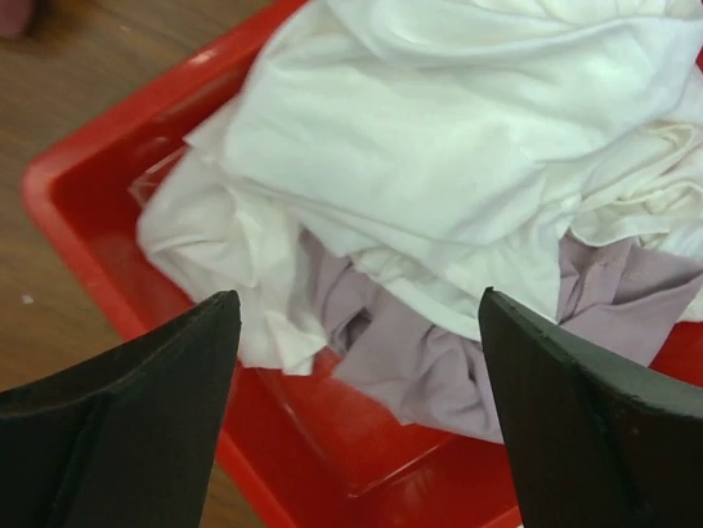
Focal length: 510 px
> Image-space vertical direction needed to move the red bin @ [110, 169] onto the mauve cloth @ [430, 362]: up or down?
down
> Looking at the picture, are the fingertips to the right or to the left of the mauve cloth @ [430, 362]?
left
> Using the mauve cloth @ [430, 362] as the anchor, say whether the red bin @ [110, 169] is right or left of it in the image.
left
